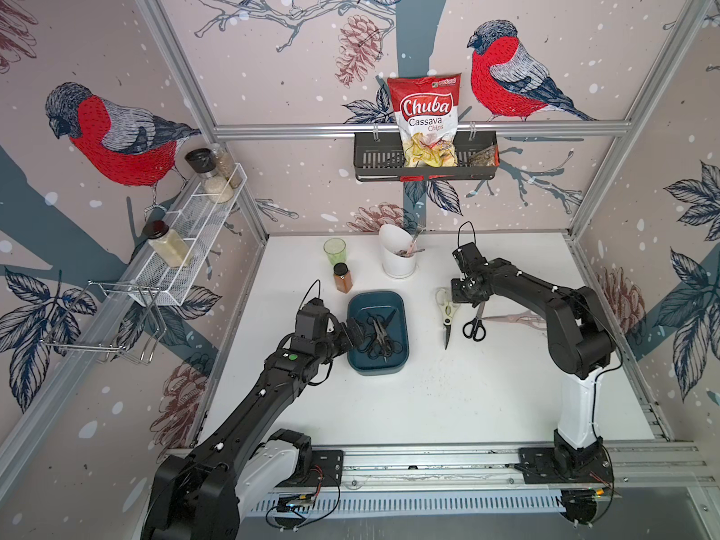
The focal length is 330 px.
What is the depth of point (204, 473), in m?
0.416
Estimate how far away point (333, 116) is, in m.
0.953
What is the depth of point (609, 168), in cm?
103.3
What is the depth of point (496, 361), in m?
0.908
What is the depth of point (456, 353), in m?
0.925
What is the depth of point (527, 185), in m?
1.151
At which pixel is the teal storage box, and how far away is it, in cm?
(384, 348), 92.3 cm
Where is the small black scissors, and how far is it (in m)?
(387, 346), 0.924 m
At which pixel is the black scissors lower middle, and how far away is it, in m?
(369, 344), 0.938 m
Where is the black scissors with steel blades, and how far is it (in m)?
(475, 328), 0.969 m
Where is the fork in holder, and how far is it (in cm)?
(412, 250), 105.4 cm
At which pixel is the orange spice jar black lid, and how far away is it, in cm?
(343, 281), 102.4 cm
